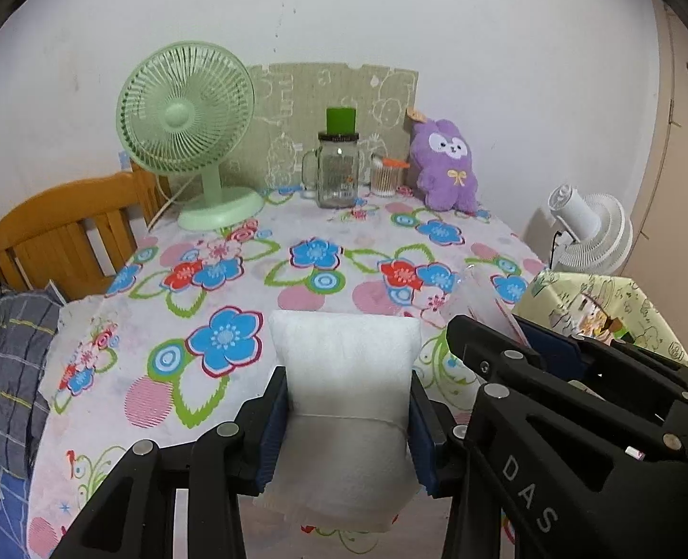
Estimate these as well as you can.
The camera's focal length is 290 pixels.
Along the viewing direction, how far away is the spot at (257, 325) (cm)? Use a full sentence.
From the viewpoint of this photo, the spot at (257, 325) is 29.8 cm away.

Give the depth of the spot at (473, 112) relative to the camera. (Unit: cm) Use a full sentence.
Measured from the camera, the spot at (473, 112) is 57.5 cm away.

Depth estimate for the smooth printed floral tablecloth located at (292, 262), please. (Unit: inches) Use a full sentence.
In camera coordinates, the smooth printed floral tablecloth located at (292, 262) has a depth of 15.5 in.

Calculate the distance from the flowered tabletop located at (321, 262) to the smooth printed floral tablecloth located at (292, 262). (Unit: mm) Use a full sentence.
The distance from the flowered tabletop located at (321, 262) to the smooth printed floral tablecloth located at (292, 262) is 39 mm.

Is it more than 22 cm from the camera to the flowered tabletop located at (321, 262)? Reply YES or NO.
YES

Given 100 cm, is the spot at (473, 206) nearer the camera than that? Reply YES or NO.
YES

